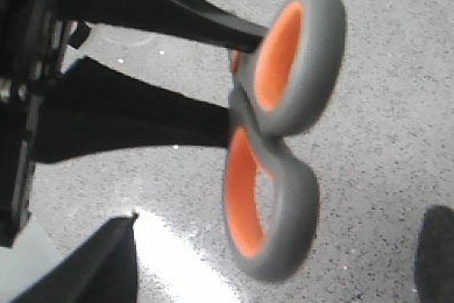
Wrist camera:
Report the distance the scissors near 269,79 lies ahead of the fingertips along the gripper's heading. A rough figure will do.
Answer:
About 5 centimetres
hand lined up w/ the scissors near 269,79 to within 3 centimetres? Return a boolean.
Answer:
True
